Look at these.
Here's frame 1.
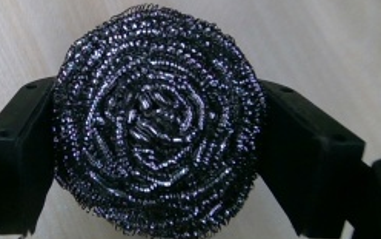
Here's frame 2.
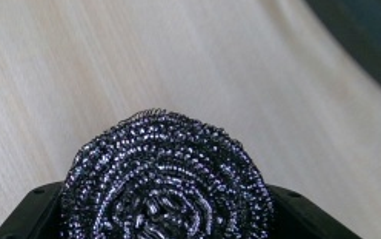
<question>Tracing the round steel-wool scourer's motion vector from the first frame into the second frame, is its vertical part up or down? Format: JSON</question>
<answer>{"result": "down"}</answer>
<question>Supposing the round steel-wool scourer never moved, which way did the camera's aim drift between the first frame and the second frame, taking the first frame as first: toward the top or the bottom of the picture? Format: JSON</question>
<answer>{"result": "the top"}</answer>
